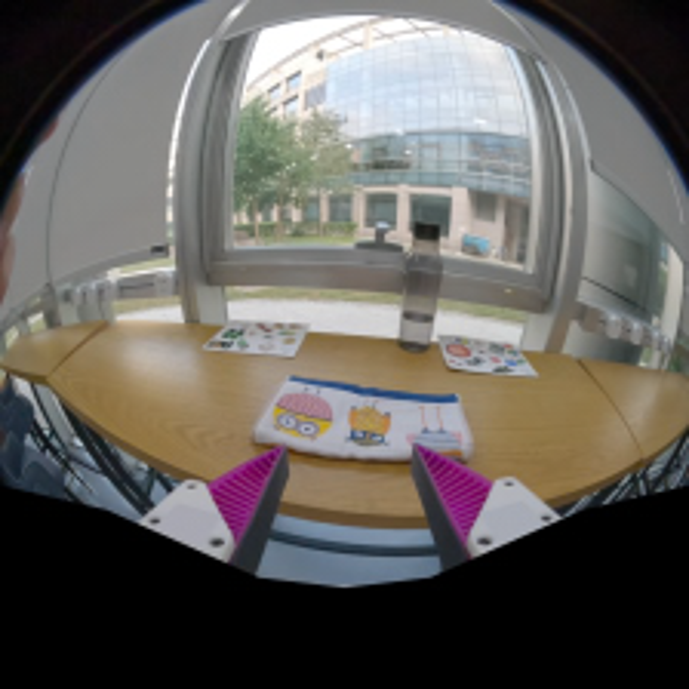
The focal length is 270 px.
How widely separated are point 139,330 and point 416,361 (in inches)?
28.41

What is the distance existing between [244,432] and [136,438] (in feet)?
0.58

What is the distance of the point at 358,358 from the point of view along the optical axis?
50.3 cm

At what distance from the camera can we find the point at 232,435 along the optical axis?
320mm

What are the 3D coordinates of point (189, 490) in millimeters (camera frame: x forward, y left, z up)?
(88, 67, -63)

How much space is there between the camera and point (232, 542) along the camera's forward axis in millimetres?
62

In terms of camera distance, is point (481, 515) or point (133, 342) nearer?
point (481, 515)

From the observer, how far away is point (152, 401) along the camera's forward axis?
356mm

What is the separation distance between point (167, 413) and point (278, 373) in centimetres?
20.3

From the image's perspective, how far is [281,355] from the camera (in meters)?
0.50

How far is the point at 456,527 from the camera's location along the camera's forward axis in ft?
0.24

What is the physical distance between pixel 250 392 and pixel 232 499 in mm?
325

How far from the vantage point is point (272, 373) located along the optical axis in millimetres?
451

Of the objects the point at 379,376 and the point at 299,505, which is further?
the point at 379,376

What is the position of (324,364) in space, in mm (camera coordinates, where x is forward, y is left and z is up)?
(480, 37, -37)

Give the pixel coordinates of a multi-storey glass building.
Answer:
(447, 109)

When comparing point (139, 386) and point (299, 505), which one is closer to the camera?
point (299, 505)

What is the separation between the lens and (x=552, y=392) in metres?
0.40
